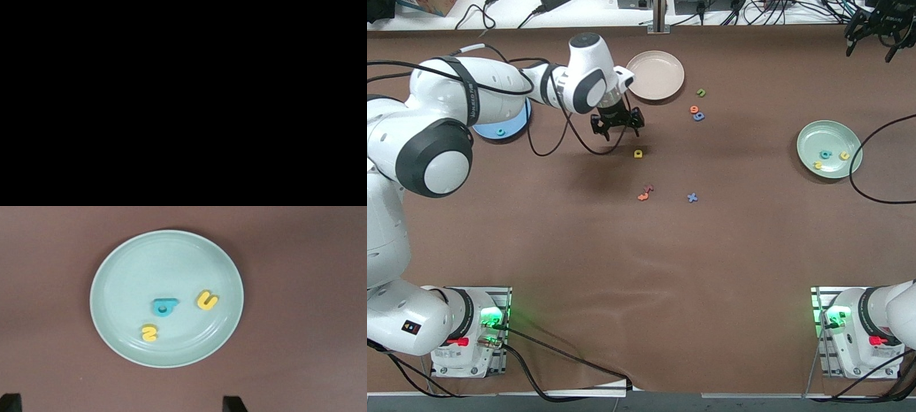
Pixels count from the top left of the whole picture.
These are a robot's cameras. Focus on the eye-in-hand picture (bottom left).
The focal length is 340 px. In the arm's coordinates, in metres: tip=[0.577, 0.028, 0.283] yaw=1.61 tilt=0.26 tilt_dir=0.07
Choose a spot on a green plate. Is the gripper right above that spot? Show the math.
Green plate: pixel (129, 287)
Spot straight below the gripper: (135, 245)
Gap right in the picture ≈ -0.010 m
Gap up in the picture ≈ -0.061 m
Picture right, in the arm's axes = (cos(yaw), sin(yaw)) = (cos(1.61), sin(1.61)) = (-0.039, 0.999)
Picture up, in the arm's axes = (-sin(yaw), cos(yaw)) = (-0.999, -0.039)
Move = gap right × picture right + gap up × picture up = -0.010 × (-0.039, 0.999) + (-0.061) × (-0.999, -0.039) = (0.061, -0.008) m
Goal = tip + move = (0.577, 0.028) + (0.061, -0.008) = (0.638, 0.020) m
Distance to move = √(0.061² + (-0.008)²) = 0.062 m
Lined up (within 0.02 m)? 0.062 ≥ 0.02, so no
